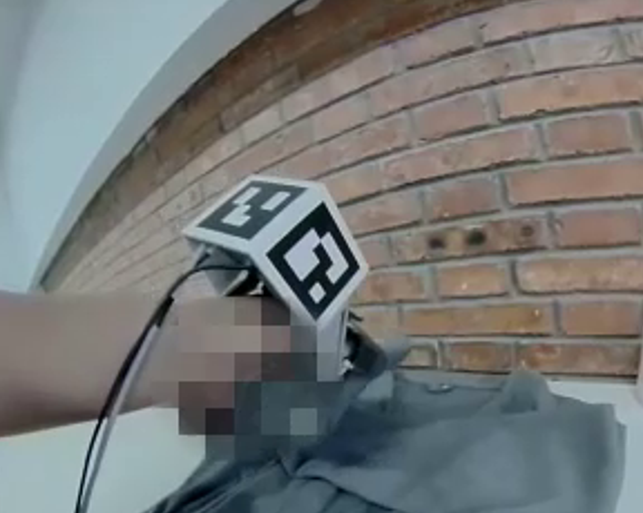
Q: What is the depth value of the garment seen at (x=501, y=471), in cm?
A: Depth: 21.0cm.
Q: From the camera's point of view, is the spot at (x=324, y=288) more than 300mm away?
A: No.
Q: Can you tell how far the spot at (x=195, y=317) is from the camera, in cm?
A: I'd say 19.2cm.
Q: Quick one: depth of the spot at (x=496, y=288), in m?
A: Its depth is about 0.442m.
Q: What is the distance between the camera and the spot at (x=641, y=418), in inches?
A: Depth: 9.4in.
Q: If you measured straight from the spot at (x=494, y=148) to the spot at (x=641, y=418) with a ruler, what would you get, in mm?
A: Around 390mm, point to point.
